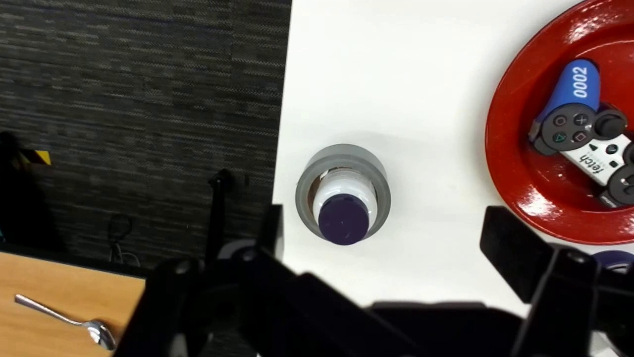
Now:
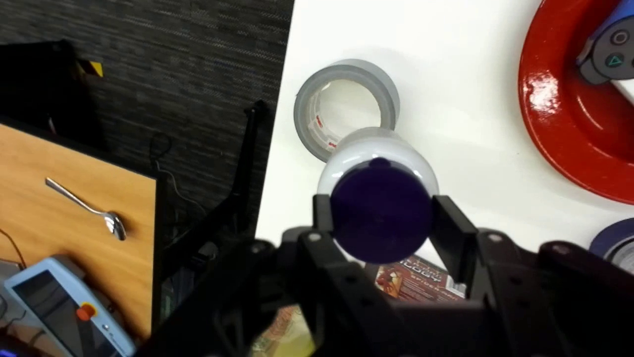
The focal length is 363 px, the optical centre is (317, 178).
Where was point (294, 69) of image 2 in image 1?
[286, 163]
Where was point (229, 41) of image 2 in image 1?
[186, 116]
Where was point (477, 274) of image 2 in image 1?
on the gripper
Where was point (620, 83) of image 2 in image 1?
[567, 153]
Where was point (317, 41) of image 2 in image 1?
[305, 138]
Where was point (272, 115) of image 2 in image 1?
[236, 182]
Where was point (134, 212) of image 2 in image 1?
[121, 316]
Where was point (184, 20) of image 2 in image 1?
[137, 101]
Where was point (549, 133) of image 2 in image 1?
[518, 196]
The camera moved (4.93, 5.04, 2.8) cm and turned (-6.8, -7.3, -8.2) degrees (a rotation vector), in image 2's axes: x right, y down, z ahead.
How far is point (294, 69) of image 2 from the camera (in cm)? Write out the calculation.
In image 1: (286, 163)
Lens distortion: small
Without the rotation = (286, 163) rotated by (6.8, 7.3, 8.2) degrees = (338, 119)
Shift in y = 119 − 69 = 50 px
Pixels from centre = 119 − 178 = -59 px
Depth = (focal length × move down − pixels from centre × move ahead) / shift = (363 × 5.04 − (-59) × 2.8) / 50 = (1829.52 − (-165.2)) / 50 = 1994.72 / 50 = 39.9 cm
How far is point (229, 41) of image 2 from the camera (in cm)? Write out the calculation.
In image 1: (186, 116)
Lens distortion: small
Without the rotation = (186, 116) rotated by (6.8, 7.3, 8.2) degrees = (246, 59)
Shift in y = 59 − 41 = 18 px
Pixels from centre = 59 − 178 = -119 px
Depth = (focal length × move down − pixels from centre × move ahead) / shift = (363 × 5.04 − (-119) × 2.8) / 18 = (1829.52 − (-333.2)) / 18 = 2162.72 / 18 = 120.2 cm
